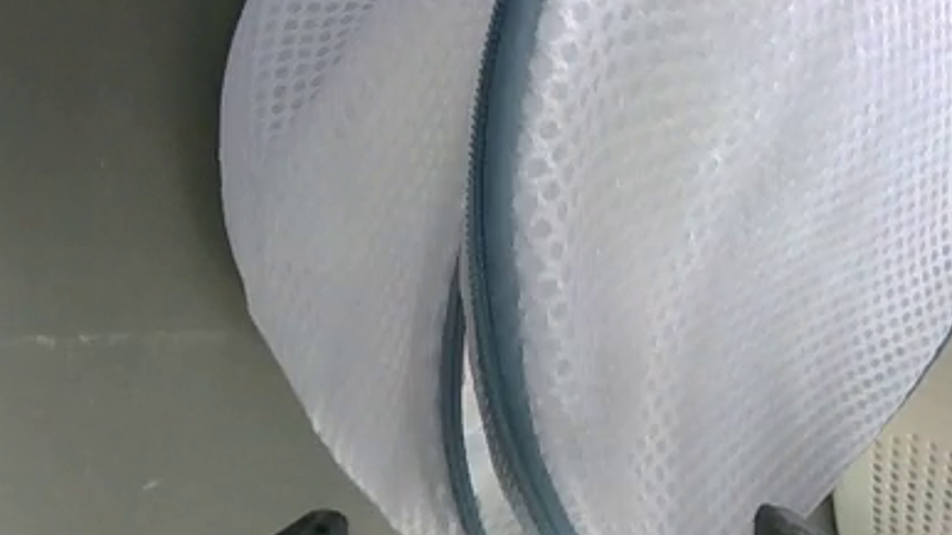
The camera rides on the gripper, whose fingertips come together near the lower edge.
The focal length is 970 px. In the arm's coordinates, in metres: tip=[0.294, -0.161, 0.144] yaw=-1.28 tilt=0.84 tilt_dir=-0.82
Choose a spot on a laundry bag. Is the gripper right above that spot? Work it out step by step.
Laundry bag: at (622, 114)
Going straight down, the gripper lands at: (535, 522)
Error right in the picture ≈ 0.025 m
Error up in the picture ≈ 0.057 m
Picture right, in the arm's axes = (cos(yaw), sin(yaw)) = (cos(-1.28), sin(-1.28)) = (0.287, -0.958)
Picture up, in the arm's axes = (-sin(yaw), cos(yaw)) = (0.958, 0.287)
Move = error right * picture right + error up * picture up = 0.025 * (0.287, -0.958) + 0.057 * (0.958, 0.287) = (0.062, -0.008) m
Target = tip + move = (0.294, -0.161) + (0.062, -0.008) = (0.356, -0.169) m
Distance to move = sqrt(0.062^2 + (-0.008)^2) = 0.063 m
Lined up (within 0.02 m)? 0.063 >= 0.02, so no
